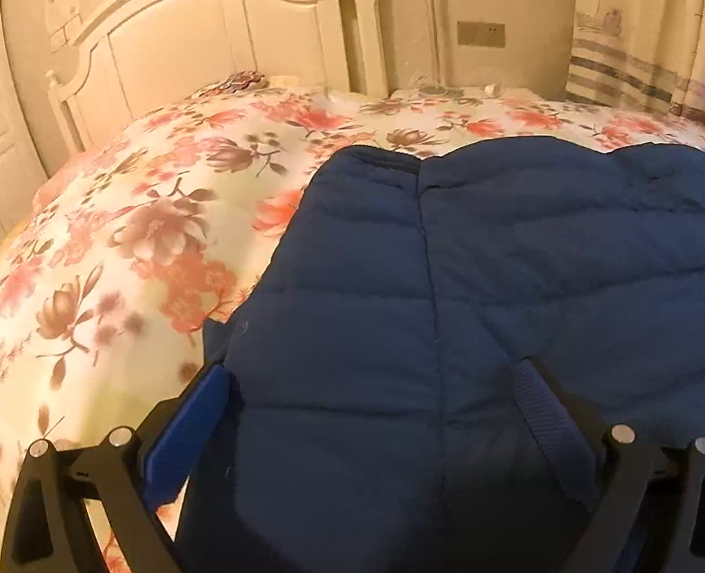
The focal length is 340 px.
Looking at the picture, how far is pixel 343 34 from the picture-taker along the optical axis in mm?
885

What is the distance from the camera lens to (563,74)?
0.902m

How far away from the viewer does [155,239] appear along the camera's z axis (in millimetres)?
206

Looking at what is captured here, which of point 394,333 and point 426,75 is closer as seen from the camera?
point 394,333

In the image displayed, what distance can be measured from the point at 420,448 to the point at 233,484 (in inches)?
2.30

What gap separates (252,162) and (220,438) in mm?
260

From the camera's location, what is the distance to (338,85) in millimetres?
1003

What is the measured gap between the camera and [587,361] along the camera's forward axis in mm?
95

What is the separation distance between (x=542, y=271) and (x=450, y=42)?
1.150 metres

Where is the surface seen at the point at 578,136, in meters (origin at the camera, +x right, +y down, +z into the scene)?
(0.270, -0.176, 0.314)

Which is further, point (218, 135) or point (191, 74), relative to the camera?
point (191, 74)

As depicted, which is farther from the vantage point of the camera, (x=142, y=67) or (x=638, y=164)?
(x=142, y=67)

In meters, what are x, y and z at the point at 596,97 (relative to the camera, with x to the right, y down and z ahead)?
(0.700, -0.538, 0.685)

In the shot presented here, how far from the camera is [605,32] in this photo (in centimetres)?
54.7

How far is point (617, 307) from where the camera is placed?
0.102m

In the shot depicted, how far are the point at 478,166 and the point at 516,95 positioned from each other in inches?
40.16

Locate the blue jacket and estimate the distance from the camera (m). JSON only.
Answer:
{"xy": [483, 291], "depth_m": 0.124}

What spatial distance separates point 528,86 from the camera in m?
0.967
